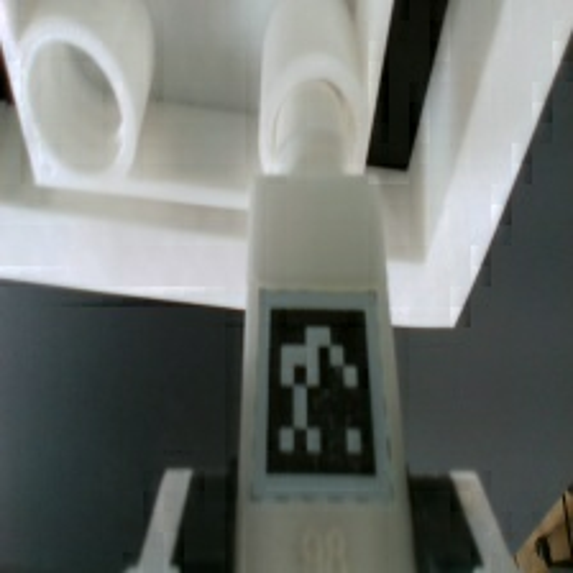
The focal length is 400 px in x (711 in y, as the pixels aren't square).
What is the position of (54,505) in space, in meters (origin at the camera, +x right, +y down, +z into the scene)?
(-0.155, 0.082, 0.266)

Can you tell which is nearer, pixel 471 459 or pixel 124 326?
pixel 124 326

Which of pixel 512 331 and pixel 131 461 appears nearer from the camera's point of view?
pixel 512 331

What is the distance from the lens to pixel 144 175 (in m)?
0.126

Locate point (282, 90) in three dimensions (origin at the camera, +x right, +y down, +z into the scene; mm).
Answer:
(-2, -27, 100)

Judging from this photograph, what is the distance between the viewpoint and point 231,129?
0.443ft

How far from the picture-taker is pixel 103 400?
219 mm

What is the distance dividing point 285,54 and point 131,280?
71 millimetres

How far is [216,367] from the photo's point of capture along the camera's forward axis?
0.209 m

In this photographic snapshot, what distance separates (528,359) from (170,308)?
18.2 cm

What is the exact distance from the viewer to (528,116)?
0.114 meters

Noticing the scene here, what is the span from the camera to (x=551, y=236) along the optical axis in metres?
0.175

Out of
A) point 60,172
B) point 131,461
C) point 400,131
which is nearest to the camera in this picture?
point 60,172

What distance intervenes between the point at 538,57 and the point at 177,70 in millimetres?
105

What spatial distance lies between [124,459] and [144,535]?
0.060 m

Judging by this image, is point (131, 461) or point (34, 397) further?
point (131, 461)

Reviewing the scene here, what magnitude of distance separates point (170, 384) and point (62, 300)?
0.056m

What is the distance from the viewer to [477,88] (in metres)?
0.112

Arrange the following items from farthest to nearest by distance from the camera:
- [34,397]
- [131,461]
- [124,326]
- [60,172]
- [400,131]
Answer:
[131,461] → [34,397] → [124,326] → [400,131] → [60,172]

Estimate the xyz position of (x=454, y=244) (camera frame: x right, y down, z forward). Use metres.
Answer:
(0.054, -0.007, 0.135)

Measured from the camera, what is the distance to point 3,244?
13.1 centimetres

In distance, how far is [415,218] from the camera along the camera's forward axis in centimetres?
14.6

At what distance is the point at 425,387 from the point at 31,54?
19.3cm
